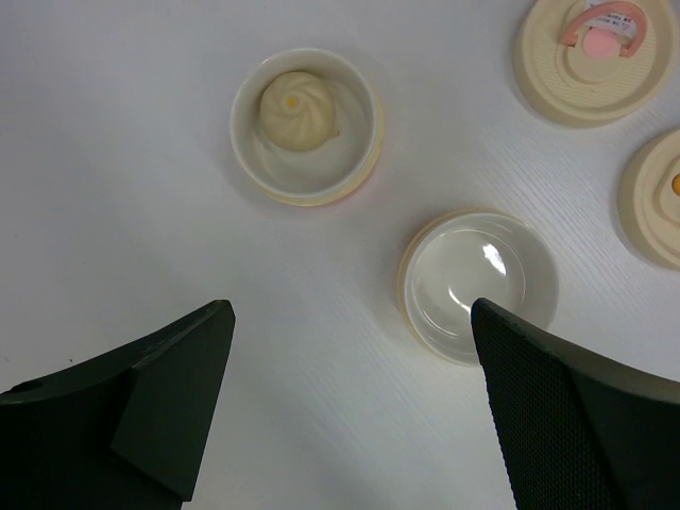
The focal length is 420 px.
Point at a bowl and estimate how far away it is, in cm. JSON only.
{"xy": [320, 175], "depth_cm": 34.2}
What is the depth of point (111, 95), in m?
0.37
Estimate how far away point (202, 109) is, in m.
0.36
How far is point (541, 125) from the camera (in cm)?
33.5
